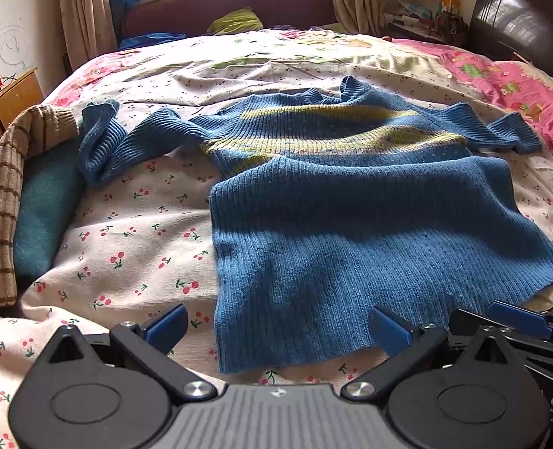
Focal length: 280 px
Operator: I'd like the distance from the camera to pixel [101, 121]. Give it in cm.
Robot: 29.7 centimetres.
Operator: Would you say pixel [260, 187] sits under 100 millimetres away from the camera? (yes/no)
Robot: No.
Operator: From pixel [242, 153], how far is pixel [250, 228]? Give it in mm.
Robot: 99 millimetres.
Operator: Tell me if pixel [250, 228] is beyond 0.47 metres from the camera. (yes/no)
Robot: No.
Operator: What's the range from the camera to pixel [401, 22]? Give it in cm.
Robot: 133.0 centimetres.
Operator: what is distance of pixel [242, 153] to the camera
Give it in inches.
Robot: 11.5 inches.
